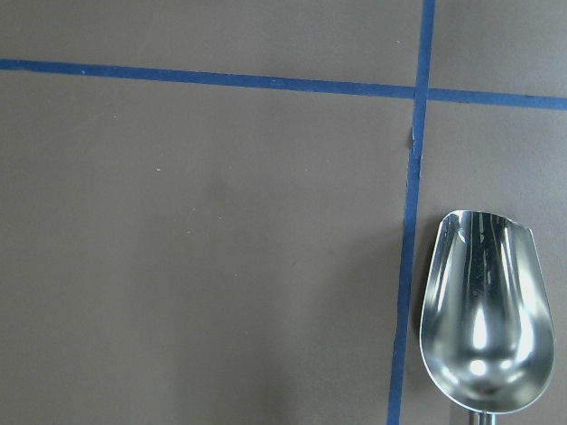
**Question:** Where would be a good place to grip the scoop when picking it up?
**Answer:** By its handle

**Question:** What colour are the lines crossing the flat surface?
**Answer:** Dark blue

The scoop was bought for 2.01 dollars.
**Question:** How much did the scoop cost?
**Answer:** The scoop cost 2.01 dollars.

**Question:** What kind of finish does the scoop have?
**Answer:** Smooth and shiny

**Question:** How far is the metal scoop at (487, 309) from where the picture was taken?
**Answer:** Approx. 0.323 m.

